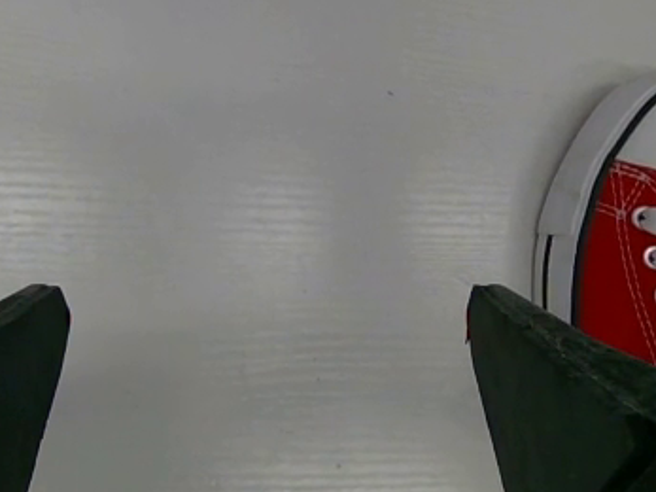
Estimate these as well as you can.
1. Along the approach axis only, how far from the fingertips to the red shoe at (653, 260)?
9.0 centimetres.
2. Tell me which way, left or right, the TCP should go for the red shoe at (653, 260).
Right.
